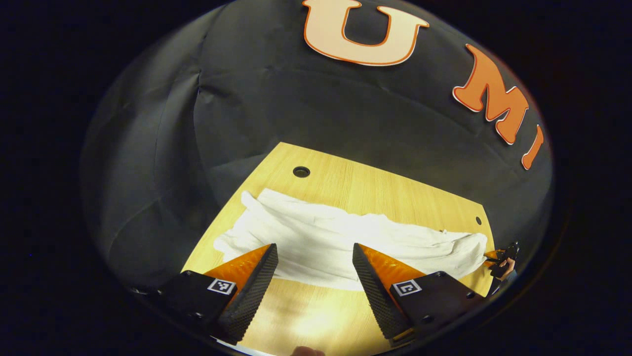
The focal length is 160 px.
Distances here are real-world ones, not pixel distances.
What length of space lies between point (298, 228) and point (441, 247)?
1.398 ft

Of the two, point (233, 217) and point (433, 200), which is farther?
point (433, 200)

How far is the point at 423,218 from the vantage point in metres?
0.415

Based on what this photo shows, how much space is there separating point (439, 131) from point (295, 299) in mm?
610

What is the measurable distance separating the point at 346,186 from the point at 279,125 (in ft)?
1.116

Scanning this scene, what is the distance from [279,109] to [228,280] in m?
0.528

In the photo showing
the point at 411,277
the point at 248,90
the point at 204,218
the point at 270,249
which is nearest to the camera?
the point at 411,277

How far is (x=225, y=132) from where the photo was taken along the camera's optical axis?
1.533 feet

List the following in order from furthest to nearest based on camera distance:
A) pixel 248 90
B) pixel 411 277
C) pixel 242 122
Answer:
pixel 242 122 → pixel 248 90 → pixel 411 277

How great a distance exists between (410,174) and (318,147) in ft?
1.252

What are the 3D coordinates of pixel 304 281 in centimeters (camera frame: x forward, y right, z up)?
(25.1, -2.1, -22.6)

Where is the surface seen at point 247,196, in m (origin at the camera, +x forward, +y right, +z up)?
(0.369, -0.171, -0.044)

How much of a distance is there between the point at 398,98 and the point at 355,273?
0.495 meters

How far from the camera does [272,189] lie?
1.442ft

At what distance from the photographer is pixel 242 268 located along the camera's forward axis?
89mm

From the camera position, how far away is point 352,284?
25.3 centimetres

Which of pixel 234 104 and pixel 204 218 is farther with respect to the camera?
pixel 204 218

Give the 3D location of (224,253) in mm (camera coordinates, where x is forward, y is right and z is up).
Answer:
(264, -194, -177)

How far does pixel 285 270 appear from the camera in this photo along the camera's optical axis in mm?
265

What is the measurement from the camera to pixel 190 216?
1.701ft

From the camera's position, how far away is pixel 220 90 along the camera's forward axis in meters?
0.351

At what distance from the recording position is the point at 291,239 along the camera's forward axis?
324 millimetres

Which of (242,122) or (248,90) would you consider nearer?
(248,90)
